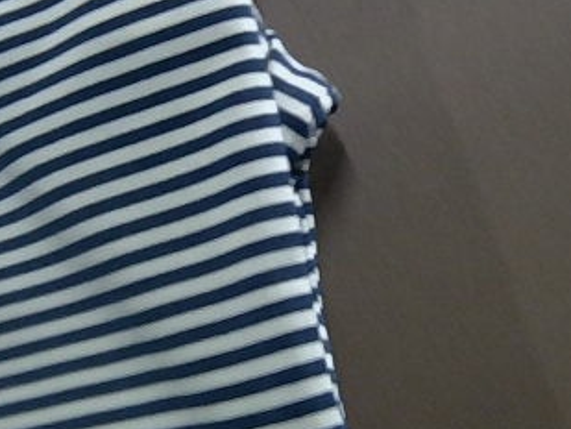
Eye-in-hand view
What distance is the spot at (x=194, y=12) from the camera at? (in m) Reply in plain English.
The distance between the lens and the spot at (x=194, y=12) is 0.196 metres.
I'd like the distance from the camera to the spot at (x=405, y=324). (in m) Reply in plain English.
Measured from the camera, the spot at (x=405, y=324) is 0.192 metres away.
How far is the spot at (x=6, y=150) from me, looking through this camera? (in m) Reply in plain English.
Looking through the camera, the spot at (x=6, y=150) is about 0.208 metres away.
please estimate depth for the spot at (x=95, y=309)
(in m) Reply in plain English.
In camera coordinates, the spot at (x=95, y=309) has a depth of 0.197 metres.
